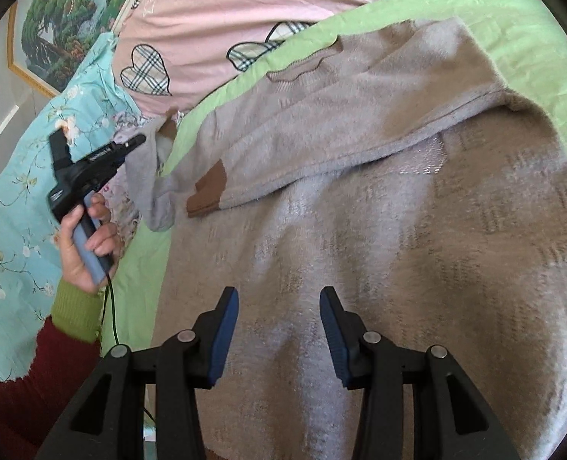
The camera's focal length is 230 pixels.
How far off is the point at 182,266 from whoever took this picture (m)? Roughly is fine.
That's 0.29 m.
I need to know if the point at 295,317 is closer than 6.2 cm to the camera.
no
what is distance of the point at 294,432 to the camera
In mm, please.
It's about 106 mm away.
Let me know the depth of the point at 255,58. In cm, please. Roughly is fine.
Maybe 40 cm.
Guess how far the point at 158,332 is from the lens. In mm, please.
Close to 258 mm.
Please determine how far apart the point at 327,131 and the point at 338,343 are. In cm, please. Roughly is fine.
Straight line: 21 cm.
